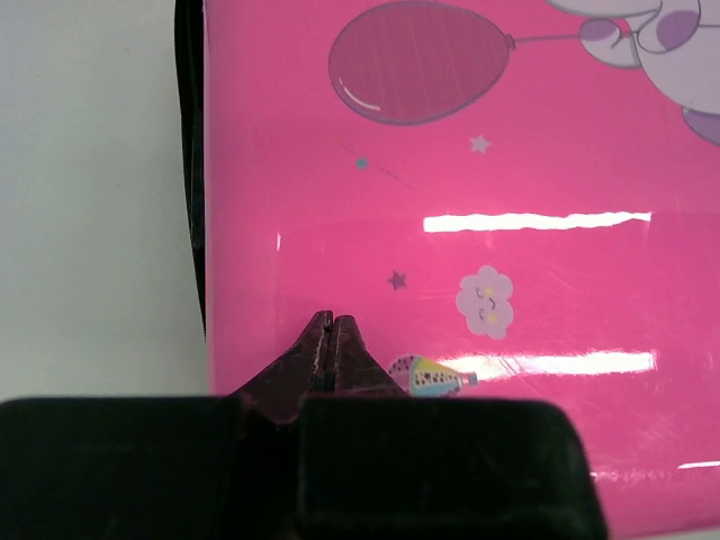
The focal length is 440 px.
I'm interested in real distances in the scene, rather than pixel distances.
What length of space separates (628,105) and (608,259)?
2.60 inches

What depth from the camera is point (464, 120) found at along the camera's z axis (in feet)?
0.593

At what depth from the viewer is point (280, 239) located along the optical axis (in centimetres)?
18.2

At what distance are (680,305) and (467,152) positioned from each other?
10.2 cm

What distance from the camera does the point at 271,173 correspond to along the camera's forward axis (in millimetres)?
186

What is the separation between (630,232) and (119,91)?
428 millimetres

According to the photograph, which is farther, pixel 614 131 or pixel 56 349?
pixel 56 349

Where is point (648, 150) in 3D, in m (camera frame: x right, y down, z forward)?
(0.121, -0.050, 0.178)

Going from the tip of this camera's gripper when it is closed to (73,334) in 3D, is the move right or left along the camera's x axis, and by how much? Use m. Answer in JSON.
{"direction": "left", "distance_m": 0.226}

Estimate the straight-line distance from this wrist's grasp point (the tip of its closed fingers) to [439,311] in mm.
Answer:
45

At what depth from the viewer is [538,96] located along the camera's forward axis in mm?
181

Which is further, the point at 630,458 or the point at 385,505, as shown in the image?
the point at 630,458

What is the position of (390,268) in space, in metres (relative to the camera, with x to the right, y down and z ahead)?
(0.016, -0.002, 0.175)

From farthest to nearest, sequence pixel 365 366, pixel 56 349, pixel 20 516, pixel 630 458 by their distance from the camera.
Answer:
pixel 56 349 > pixel 630 458 > pixel 365 366 > pixel 20 516

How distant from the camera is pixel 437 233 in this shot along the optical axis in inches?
6.90

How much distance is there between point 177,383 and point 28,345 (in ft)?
0.421

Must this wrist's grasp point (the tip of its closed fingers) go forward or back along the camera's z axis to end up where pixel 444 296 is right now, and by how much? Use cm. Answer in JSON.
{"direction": "forward", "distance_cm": 2.2}

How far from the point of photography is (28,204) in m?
0.384

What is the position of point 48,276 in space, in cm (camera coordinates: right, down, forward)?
(-25.8, 0.2, 37.3)

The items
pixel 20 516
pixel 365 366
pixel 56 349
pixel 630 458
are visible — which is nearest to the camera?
pixel 20 516

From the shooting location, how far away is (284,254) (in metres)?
0.180

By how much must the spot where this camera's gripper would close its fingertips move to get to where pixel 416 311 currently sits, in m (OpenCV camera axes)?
(0.031, -0.003, 0.022)

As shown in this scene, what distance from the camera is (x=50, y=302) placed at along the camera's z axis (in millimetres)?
368

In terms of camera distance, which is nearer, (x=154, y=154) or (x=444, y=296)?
(x=444, y=296)

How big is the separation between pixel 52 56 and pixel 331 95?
377mm

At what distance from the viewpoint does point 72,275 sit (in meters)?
0.373

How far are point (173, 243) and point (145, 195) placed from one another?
5.2 centimetres
